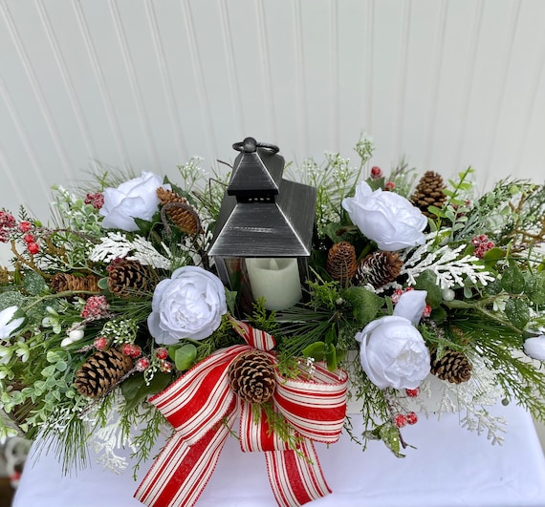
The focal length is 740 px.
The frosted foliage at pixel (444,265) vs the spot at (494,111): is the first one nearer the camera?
Yes.
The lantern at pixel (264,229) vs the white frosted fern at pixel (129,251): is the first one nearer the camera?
Yes.
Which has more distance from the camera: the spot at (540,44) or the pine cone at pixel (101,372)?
spot at (540,44)
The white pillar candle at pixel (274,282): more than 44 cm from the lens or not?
Yes.
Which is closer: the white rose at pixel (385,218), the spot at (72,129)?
white rose at pixel (385,218)
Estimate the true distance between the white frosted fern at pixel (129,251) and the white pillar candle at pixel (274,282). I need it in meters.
0.188
